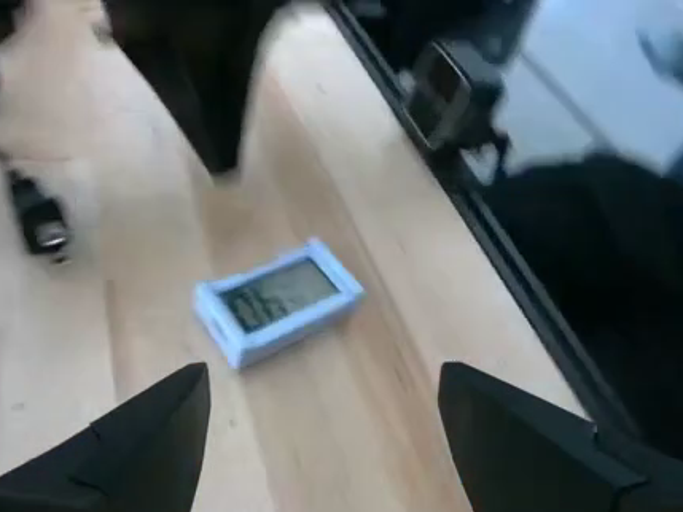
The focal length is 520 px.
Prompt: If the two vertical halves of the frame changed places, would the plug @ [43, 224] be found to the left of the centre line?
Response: no

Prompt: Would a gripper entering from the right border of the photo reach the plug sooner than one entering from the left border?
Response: no

